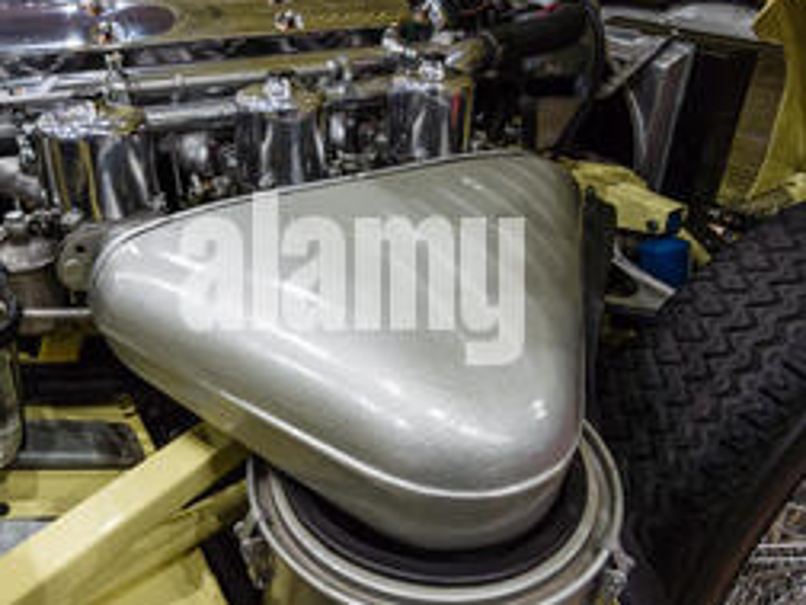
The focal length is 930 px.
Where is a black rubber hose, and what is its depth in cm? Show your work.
Pixel: (538, 33)
Edges: (494, 49), (586, 17)
Apparent size = sqrt((586 - 494)**2 + (49 - 17)**2) = 97 px
True size ~ 11.5 cm
Depth = focal length * true size / apparent size = 930 * 11.5 / 97 = 110.3 cm
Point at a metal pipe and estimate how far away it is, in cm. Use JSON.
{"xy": [158, 78], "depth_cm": 88.8}
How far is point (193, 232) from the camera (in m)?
0.605
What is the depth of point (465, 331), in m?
0.546
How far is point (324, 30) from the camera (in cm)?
103.3
